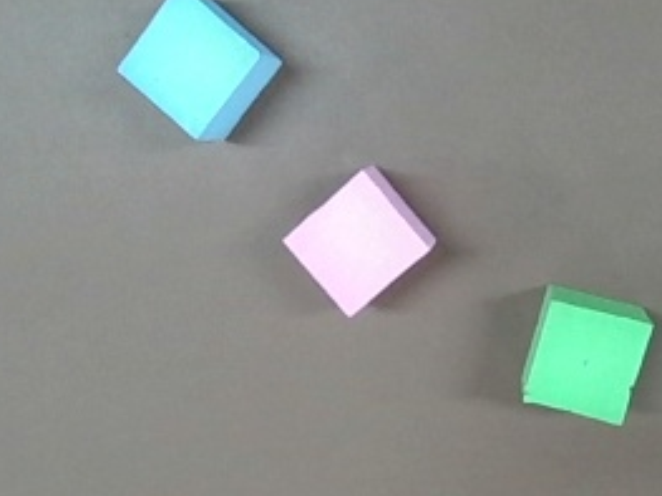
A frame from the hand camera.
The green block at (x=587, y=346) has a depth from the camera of 22 inches.
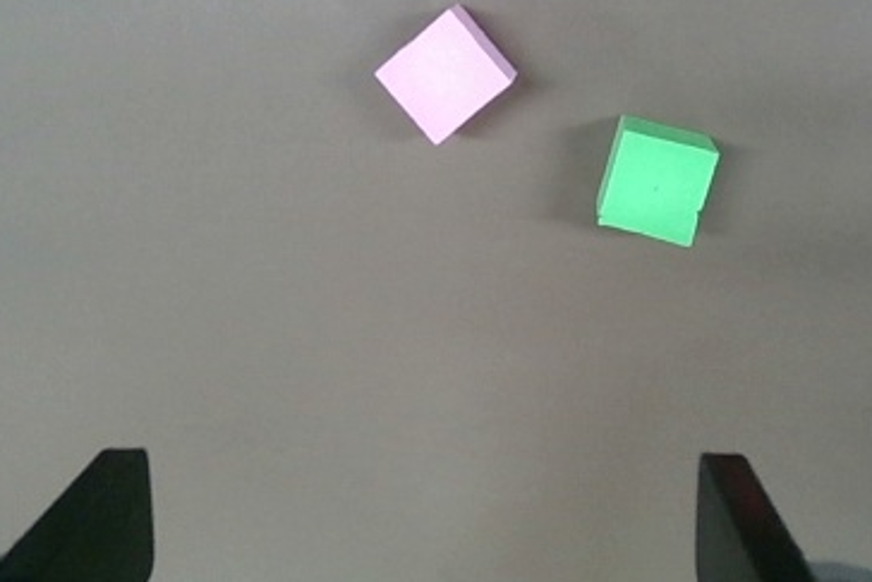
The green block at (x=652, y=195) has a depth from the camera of 22 inches.
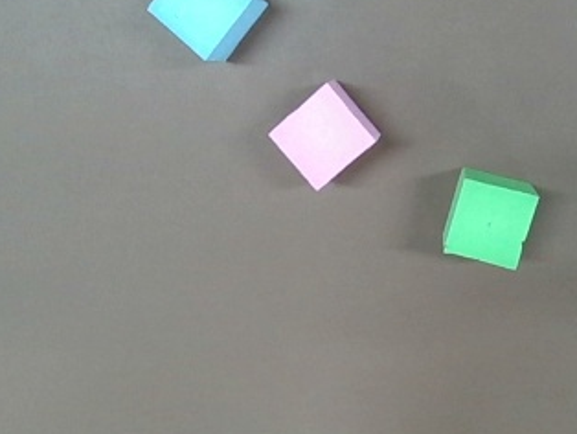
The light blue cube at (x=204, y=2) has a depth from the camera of 21 inches.
